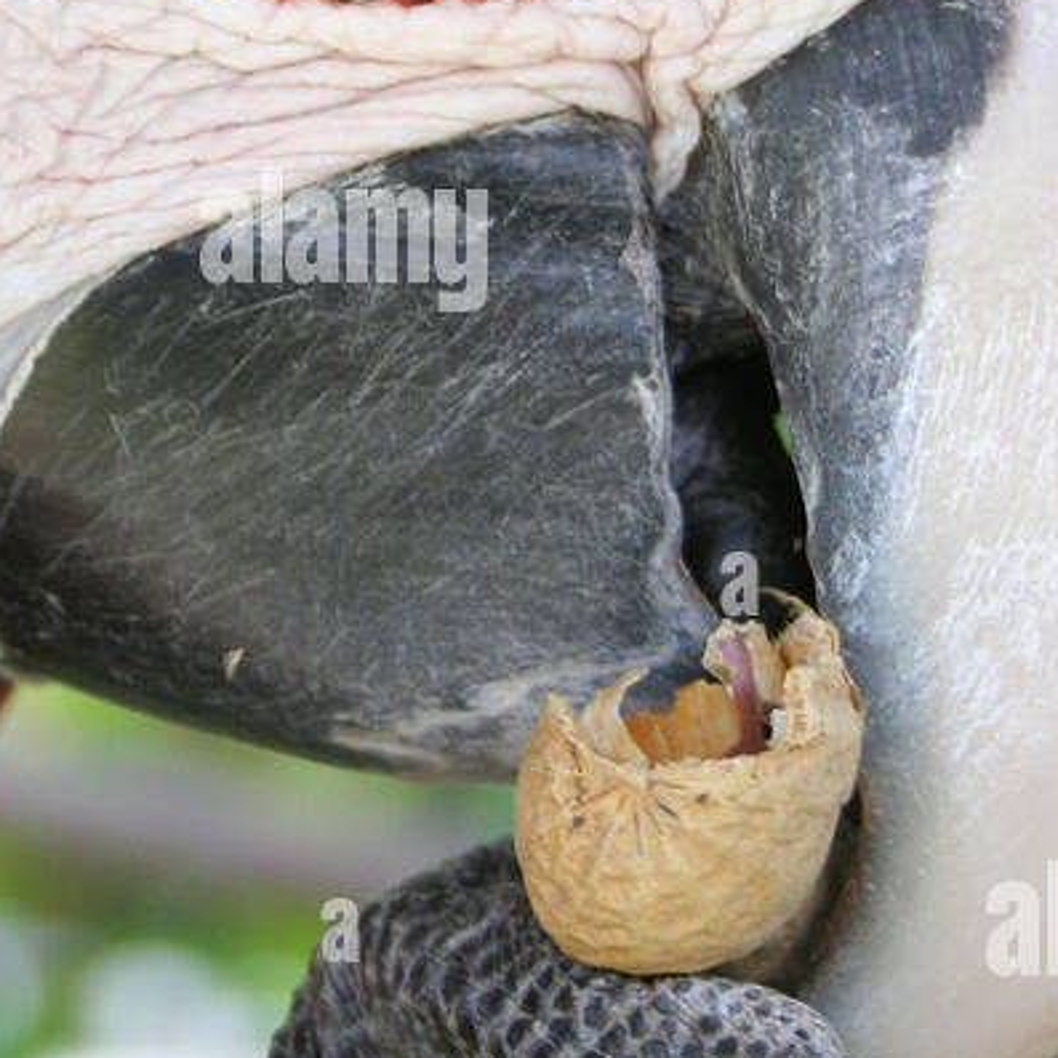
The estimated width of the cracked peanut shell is 1.8 centimeters.
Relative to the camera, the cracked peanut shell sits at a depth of 29.0 centimeters.
